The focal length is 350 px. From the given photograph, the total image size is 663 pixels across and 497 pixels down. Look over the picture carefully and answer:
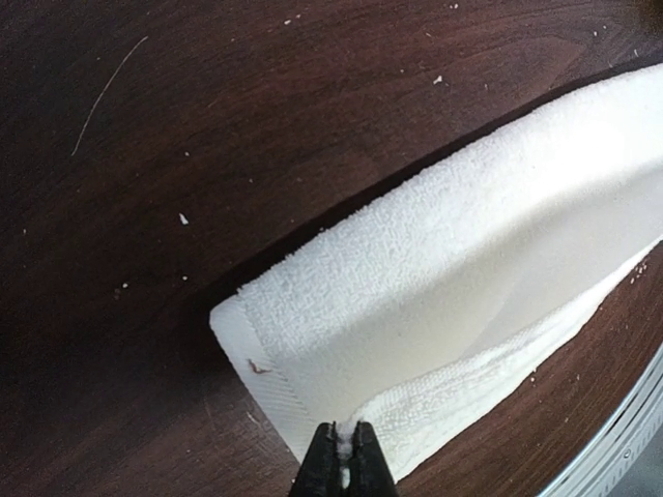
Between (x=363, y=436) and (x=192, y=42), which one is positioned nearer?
(x=363, y=436)

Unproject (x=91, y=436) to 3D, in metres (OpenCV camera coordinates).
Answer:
(-0.111, 0.079, 0.114)

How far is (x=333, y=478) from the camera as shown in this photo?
2.72 inches

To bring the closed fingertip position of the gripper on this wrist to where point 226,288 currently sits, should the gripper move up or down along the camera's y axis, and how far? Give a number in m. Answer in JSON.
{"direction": "up", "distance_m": 0.042}

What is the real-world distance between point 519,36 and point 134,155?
0.198 metres

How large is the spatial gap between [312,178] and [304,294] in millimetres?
44

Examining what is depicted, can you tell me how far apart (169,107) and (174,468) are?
0.499 feet

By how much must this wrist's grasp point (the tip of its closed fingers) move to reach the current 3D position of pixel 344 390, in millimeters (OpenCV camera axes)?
(1, 3, 47)

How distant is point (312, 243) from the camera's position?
0.131 m

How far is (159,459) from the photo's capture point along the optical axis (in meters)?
0.123

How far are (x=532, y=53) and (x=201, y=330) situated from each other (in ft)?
0.709

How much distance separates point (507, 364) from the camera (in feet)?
0.532

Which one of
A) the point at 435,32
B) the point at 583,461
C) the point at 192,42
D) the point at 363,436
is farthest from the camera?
the point at 583,461

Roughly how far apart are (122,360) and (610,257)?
0.273 metres

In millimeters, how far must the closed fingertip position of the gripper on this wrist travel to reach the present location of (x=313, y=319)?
51

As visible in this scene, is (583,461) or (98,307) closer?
(98,307)

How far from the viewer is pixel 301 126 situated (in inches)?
4.94

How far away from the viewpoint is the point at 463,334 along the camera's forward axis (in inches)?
6.02

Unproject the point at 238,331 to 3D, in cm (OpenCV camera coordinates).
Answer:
(-3.8, 2.8, 12.6)

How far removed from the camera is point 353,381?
140mm

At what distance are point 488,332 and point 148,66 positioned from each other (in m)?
0.190

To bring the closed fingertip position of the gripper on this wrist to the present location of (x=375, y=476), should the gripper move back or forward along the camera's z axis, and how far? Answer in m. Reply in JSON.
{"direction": "back", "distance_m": 0.028}

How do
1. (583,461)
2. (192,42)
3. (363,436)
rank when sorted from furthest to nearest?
1. (583,461)
2. (192,42)
3. (363,436)

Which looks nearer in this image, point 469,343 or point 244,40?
point 244,40

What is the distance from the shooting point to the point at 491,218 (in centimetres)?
15.0

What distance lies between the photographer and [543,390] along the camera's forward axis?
17.7 centimetres

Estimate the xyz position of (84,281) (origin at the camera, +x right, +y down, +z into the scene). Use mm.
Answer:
(-99, 9, 109)
